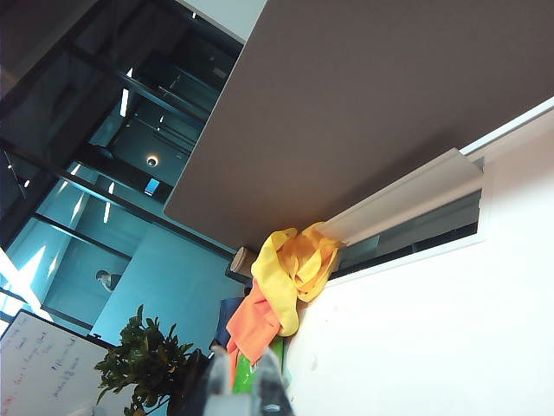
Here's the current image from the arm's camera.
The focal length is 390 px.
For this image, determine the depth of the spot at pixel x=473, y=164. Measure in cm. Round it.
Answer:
50 cm
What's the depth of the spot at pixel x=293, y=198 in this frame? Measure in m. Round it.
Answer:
0.77 m
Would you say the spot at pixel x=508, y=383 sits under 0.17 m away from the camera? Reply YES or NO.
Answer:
NO
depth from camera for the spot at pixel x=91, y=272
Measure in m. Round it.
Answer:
4.15 m
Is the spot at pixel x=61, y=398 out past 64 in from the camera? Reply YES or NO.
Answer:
YES
